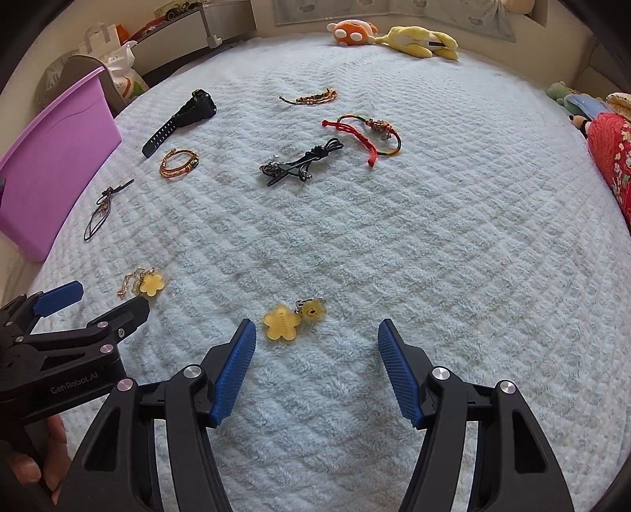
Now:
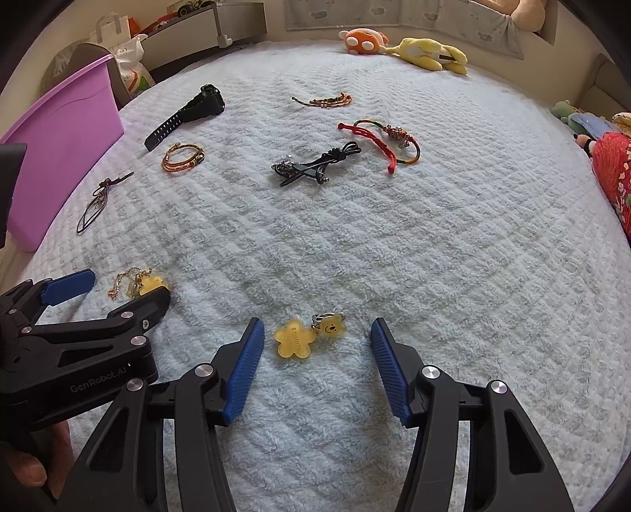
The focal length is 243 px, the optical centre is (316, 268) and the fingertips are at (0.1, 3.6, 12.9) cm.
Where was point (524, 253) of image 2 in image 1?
[508, 236]
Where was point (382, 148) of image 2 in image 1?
[363, 142]
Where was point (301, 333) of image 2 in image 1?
[288, 317]
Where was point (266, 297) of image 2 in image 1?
[255, 285]
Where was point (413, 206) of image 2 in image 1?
[392, 196]
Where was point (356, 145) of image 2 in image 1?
[338, 142]
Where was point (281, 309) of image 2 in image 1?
[269, 296]
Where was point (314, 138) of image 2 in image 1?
[299, 137]
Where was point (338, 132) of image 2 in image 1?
[322, 129]
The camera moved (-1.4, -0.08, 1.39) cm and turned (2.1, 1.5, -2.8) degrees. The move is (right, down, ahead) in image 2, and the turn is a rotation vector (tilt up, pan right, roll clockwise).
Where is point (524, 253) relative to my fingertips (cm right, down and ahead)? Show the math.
Match in image 1: (508, 236)
Lens distortion: too large to triangulate
Depth ≈ 13.7 cm
Right of the camera ≈ 16.2 cm
Down from the camera ≈ -1.2 cm
Offset = (right, down, depth) - fingertips = (16.2, -1.2, 13.7) - (0.1, 3.6, 12.9) = (16.1, -4.8, 0.8) cm
Between the fingers? no
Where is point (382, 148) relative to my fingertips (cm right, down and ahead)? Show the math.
Match in image 1: (363, 142)
Lens distortion: large, but it has little effect on this depth
Corrected for the turn = (363, 142) rotated by (-2.1, -1.5, 2.8) degrees = (361, 156)
Parallax in x = 361 - 382 = -21 px
Pixels from centre = 361 - 316 = 45 px
Depth = (focal length × move right - pixels from centre × move ahead) / parallax = (243 × (-1.4) - 45 × 1.39) / (-21) = (-340.2 - 62.55) / (-21) = -402.75 / (-21) = 19.2 cm
Right of the camera ≈ 5.8 cm
Down from the camera ≈ -10.8 cm
Offset = (right, down, depth) - fingertips = (5.8, -10.8, 19.2) - (0.1, 3.6, 12.9) = (5.7, -14.4, 6.3) cm
Between the fingers? no
